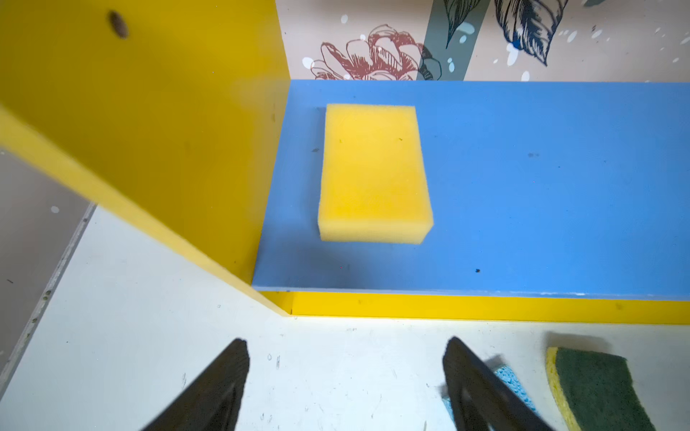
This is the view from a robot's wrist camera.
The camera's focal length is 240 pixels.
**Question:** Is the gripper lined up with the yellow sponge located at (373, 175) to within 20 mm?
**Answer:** no

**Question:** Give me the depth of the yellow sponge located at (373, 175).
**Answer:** It's roughly 164 mm from the lens.

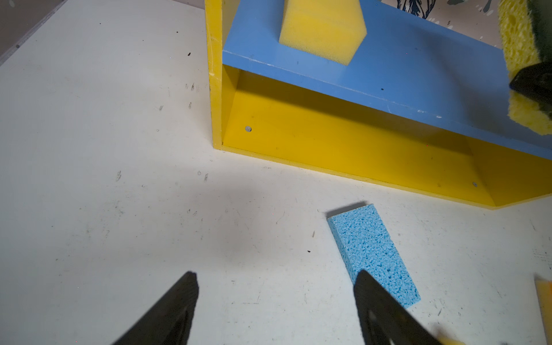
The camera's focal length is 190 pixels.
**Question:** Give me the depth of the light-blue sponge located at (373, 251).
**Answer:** It's roughly 251 mm from the lens.

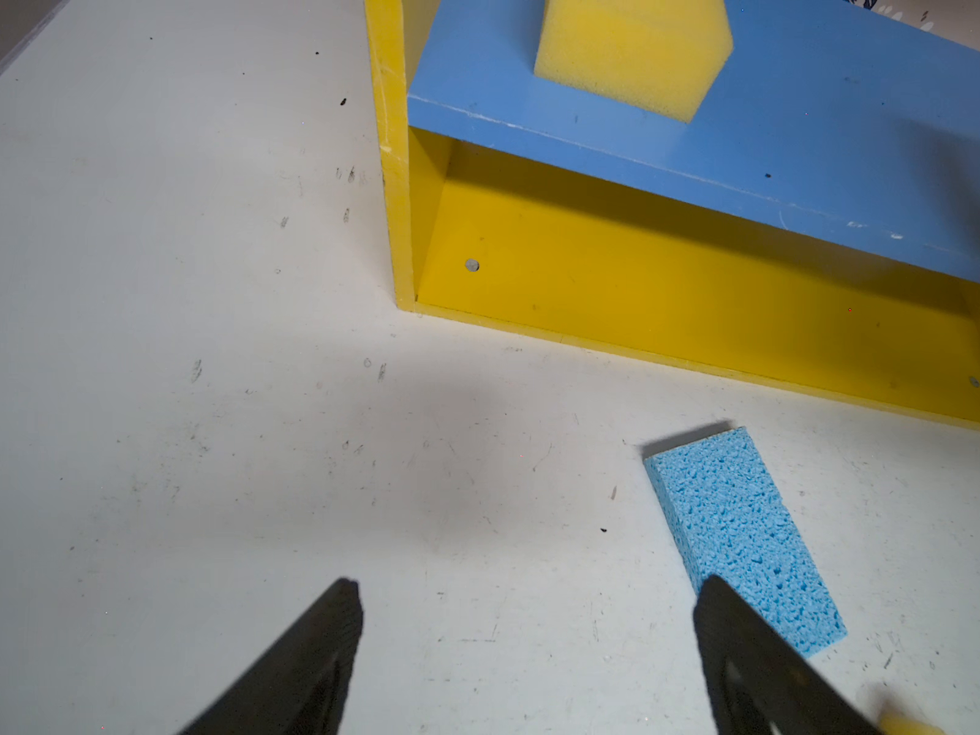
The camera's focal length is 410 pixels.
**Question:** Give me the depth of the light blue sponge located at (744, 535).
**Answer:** It's roughly 245 mm from the lens.

